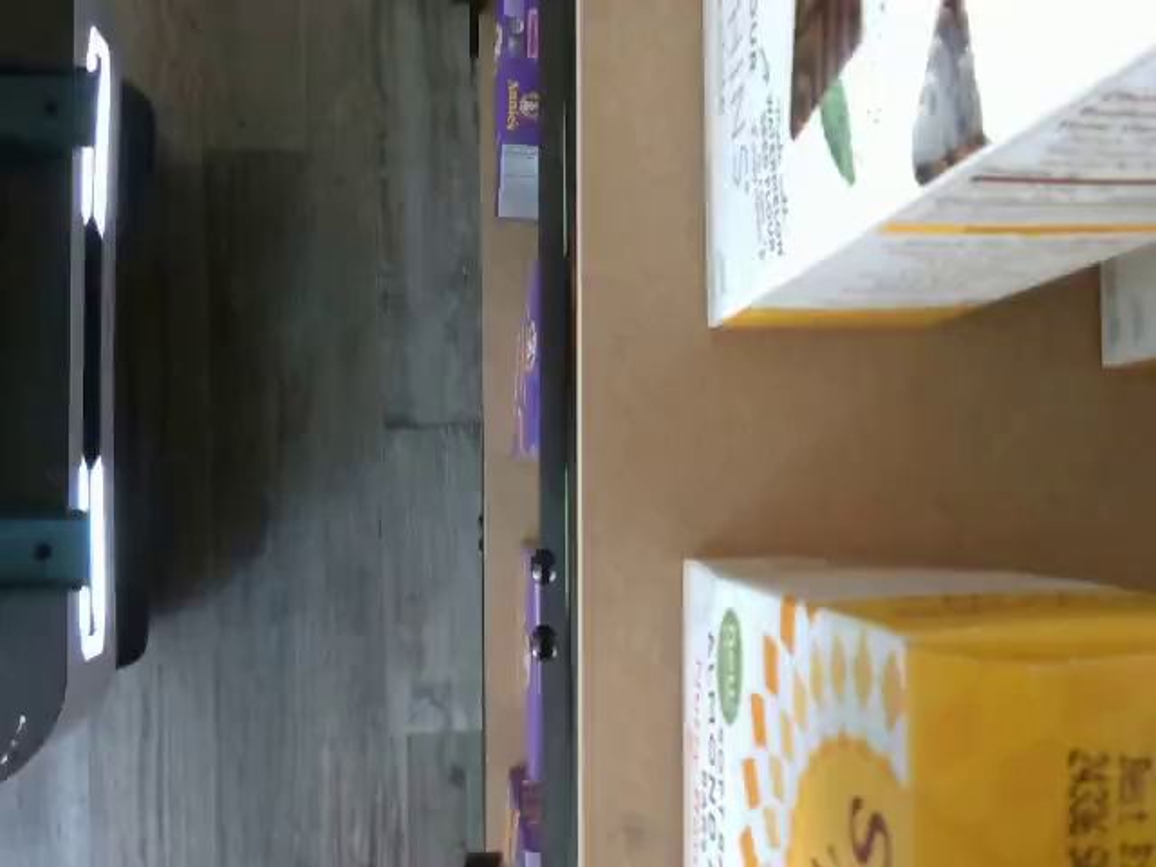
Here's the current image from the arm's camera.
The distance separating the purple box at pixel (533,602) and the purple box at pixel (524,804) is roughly 0.177 m.
